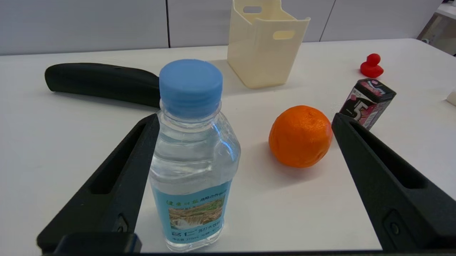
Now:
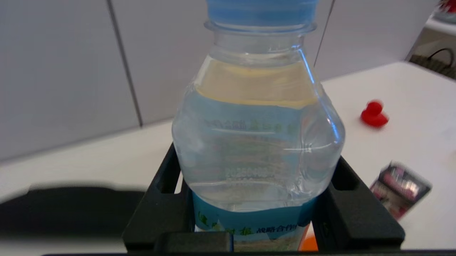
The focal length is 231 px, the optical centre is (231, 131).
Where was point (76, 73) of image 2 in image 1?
out of view
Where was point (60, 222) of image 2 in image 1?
[103, 82]
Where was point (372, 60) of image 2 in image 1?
[382, 29]
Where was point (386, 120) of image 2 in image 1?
[381, 70]
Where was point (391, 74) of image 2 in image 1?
[398, 45]
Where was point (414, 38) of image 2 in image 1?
[427, 13]
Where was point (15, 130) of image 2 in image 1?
[68, 22]
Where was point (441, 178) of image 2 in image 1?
[416, 116]
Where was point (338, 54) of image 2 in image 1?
[349, 14]
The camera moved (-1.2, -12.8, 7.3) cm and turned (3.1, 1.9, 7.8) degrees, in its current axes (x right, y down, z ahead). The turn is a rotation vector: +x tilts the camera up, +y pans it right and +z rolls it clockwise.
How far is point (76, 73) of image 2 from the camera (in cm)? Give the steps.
Same point in image 1: out of view, so can't triangulate
Depth by eye ≈ 32.2 cm
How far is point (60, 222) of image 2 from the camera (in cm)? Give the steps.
Same point in image 1: (103, 82)
Lens distortion: small
Without the rotation = (103, 82) rotated by (-3.1, -1.9, -7.8) degrees = (89, 113)
Parallax in y = 113 - 222 = -109 px
Pixels from centre = 113 - 131 = -18 px
Depth = (focal length * move down - pixels from centre * move ahead) / parallax = (231 * (-12.8) - (-18) * 7.3) / (-109) = (-2956.8 - (-131.4)) / (-109) = -2825.4 / (-109) = 25.9 cm
